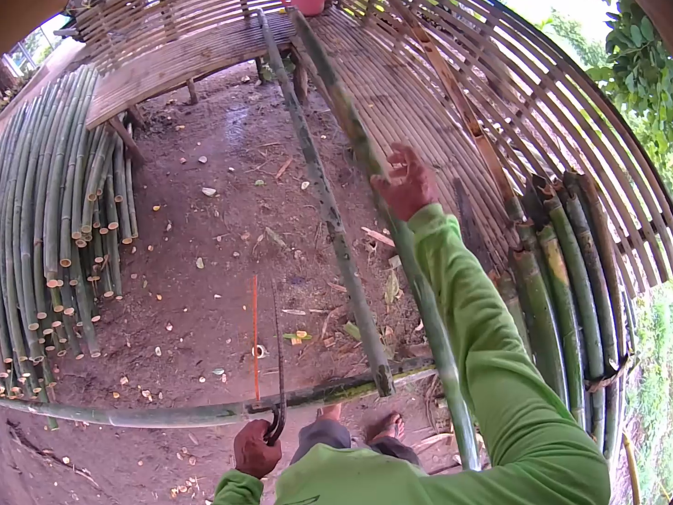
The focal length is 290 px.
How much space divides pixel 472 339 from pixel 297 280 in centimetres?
107.8

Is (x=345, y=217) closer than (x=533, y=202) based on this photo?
No

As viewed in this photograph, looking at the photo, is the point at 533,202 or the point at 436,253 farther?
the point at 533,202

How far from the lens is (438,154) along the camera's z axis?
940 millimetres

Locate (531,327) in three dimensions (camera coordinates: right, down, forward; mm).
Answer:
(553, 207, 645)

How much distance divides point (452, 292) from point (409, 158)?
20.6 cm

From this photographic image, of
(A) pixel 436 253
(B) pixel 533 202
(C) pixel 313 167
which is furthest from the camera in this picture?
(C) pixel 313 167

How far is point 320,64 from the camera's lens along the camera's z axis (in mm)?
689

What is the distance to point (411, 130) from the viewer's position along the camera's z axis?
981 mm

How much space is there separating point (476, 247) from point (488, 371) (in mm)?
606

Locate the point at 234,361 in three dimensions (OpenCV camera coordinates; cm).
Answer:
(-46.0, 49.6, 116.7)

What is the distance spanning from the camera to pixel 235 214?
56.24 inches

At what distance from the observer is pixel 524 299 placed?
2.138 feet

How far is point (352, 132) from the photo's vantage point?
2.220 ft

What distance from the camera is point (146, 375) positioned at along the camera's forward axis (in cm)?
104.5

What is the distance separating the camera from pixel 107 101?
1.00 metres

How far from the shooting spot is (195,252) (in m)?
1.33

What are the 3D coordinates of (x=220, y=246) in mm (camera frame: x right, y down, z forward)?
(-581, -32, 1351)

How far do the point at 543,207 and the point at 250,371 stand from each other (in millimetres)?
1284

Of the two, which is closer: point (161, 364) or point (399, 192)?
point (399, 192)

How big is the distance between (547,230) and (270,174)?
1.37 meters

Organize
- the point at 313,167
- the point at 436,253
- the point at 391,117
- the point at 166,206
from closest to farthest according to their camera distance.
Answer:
the point at 436,253, the point at 313,167, the point at 391,117, the point at 166,206

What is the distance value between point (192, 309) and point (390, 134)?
1.17 metres
